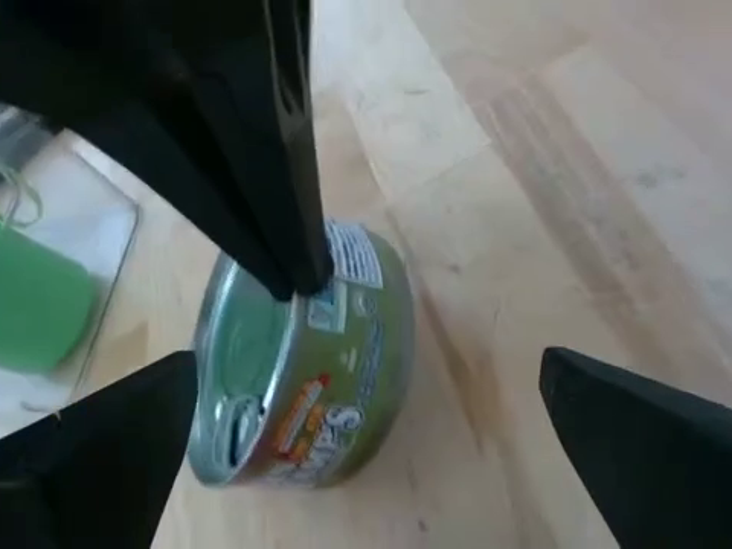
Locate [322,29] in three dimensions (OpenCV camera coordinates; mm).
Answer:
(-27, -150, 302)

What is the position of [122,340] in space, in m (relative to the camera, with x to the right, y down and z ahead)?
(-0.133, 0.036, 0.258)

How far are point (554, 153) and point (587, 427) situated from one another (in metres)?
0.11

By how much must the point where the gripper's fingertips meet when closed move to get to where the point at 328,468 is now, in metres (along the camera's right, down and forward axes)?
(-0.011, 0.032, 0.022)

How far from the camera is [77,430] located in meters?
0.07

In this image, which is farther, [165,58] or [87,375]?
[87,375]

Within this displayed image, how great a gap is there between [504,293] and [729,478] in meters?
0.10

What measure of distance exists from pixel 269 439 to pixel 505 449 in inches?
2.72

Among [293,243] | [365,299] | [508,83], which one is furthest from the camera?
[508,83]

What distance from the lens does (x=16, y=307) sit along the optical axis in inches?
9.38

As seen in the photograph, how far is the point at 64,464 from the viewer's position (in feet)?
0.19

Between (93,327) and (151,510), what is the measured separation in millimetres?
224

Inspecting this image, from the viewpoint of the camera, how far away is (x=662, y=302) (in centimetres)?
14.2

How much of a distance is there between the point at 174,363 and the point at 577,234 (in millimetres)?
128

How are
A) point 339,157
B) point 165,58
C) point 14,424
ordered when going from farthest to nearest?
point 14,424 → point 339,157 → point 165,58

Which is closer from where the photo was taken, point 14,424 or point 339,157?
point 339,157

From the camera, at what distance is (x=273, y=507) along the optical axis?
0.554 ft

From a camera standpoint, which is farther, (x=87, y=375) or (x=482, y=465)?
(x=87, y=375)

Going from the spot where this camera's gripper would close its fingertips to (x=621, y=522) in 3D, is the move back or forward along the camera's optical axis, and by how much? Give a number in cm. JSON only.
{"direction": "back", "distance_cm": 2.2}

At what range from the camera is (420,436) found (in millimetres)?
156

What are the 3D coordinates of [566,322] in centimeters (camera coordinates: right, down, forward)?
(5.9, 1.4, 15.2)

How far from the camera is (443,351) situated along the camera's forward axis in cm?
16.6

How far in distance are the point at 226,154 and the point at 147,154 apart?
0.047 ft

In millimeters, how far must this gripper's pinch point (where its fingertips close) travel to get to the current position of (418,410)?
58

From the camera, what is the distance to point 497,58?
0.711 feet

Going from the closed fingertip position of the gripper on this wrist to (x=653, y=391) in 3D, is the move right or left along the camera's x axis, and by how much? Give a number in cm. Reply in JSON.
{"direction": "right", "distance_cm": 4.7}

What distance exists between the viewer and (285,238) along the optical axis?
10.4cm
